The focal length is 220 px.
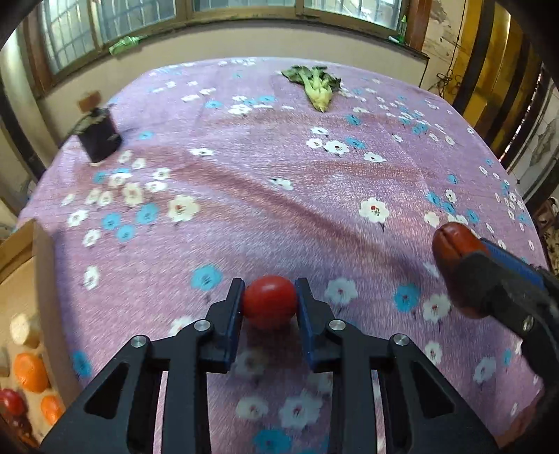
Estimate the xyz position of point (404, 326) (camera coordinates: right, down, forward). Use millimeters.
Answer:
(94, 67, 117)

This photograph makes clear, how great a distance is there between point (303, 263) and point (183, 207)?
0.10m

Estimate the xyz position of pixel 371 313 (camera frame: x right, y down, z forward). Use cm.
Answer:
(6.7, 5.6, 12.3)

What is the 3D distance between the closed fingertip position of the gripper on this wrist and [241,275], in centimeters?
2.0

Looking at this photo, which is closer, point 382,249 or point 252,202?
point 382,249

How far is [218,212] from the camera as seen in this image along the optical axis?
16.2 cm

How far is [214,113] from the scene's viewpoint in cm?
24.7

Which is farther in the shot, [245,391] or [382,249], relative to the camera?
[382,249]

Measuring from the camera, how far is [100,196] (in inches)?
6.83

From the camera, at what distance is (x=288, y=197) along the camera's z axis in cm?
16.5

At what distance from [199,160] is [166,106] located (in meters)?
0.18

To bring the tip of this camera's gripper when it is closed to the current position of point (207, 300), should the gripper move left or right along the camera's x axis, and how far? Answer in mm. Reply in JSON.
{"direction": "left", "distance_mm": 39}

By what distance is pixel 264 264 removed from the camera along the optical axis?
0.14 m

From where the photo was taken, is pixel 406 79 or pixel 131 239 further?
pixel 406 79

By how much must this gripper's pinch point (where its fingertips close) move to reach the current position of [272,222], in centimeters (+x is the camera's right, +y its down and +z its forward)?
(0.3, -4.0, 2.8)

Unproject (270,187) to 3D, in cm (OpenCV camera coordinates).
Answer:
(0.1, -3.4, 17.0)

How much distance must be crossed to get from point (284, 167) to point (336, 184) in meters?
0.05

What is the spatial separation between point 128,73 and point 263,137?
52.47 inches

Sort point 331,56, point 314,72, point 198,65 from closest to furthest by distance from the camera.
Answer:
point 314,72 → point 198,65 → point 331,56

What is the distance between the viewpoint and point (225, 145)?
206mm

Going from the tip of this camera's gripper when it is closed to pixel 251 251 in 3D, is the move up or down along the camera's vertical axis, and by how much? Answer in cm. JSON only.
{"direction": "up", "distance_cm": 2.0}

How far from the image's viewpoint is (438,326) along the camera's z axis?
113 millimetres

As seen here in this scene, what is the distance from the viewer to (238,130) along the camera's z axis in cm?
22.2

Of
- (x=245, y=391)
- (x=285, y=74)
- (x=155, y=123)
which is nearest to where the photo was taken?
(x=245, y=391)

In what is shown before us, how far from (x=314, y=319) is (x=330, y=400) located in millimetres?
65

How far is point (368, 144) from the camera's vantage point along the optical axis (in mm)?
217

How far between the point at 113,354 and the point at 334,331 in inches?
5.66
